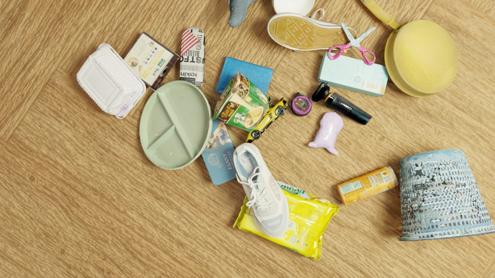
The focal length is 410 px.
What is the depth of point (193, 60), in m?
1.037
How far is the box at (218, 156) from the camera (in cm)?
105.3
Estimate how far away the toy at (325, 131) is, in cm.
105.5
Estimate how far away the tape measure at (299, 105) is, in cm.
105.9
